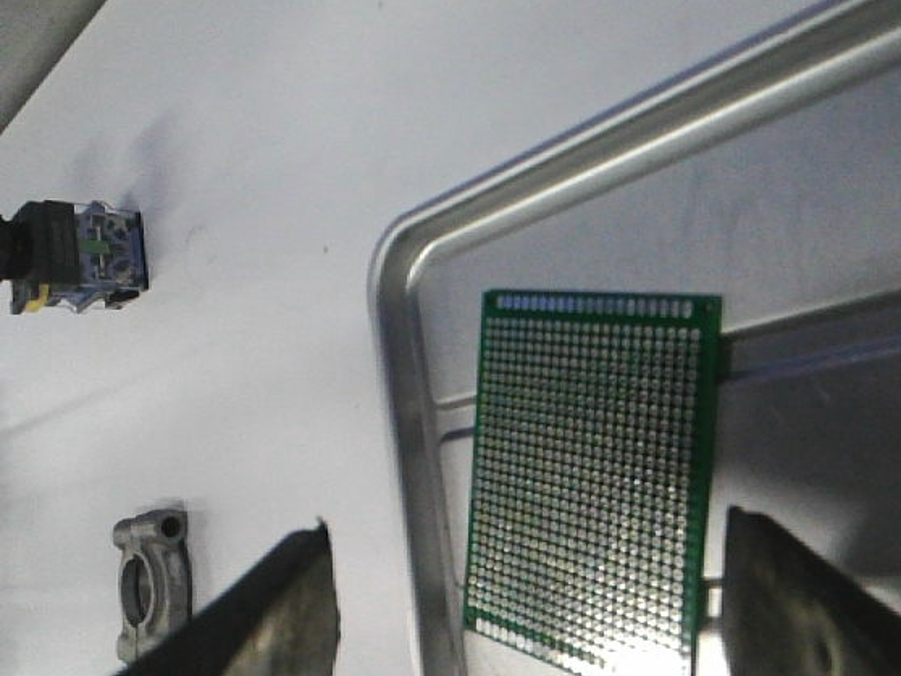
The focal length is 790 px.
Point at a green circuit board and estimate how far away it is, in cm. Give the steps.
Pixel: (598, 383)
Opposite edges: (580, 674), (602, 294)
Apparent size = sqrt((602 - 580)^2 + (674 - 294)^2) = 381 px
Physical size: about 7.9 cm
Depth = focal length * physical size / apparent size = 790 * 7.9 / 381 = 16.4 cm
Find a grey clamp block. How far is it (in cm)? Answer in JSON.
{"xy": [155, 596], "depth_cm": 27.6}
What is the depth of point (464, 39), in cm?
19.3
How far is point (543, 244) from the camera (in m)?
0.173
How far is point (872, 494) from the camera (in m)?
0.128
